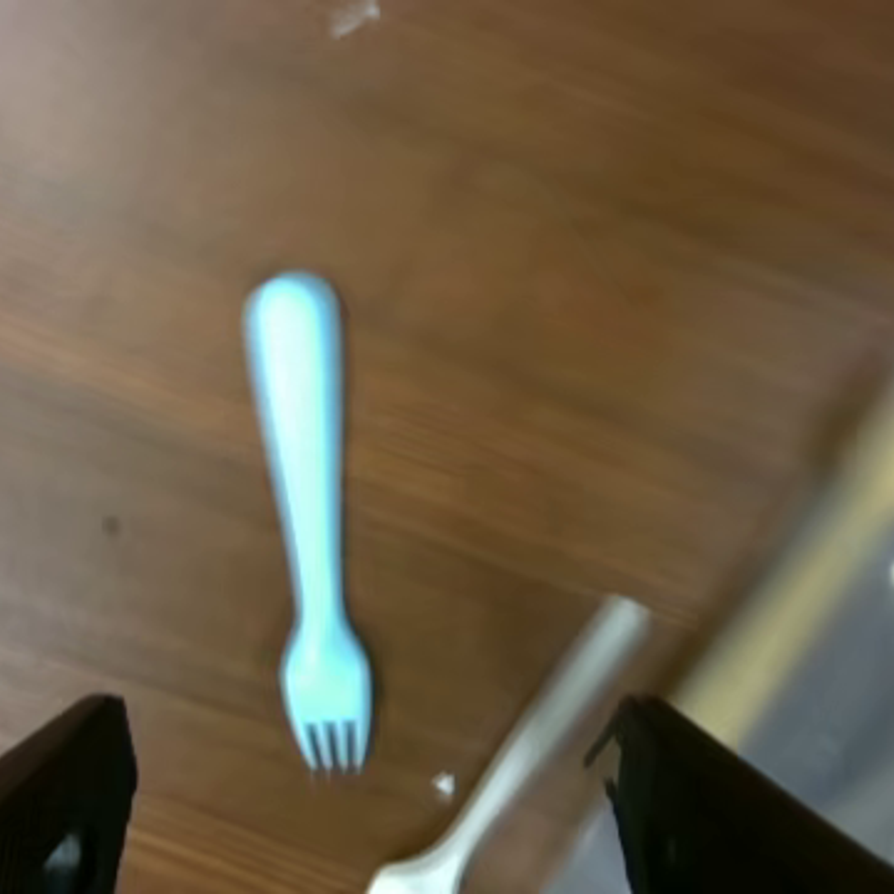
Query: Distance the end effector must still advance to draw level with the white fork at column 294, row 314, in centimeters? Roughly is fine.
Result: Approx. 15 centimetres.
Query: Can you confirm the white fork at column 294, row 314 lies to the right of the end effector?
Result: No.
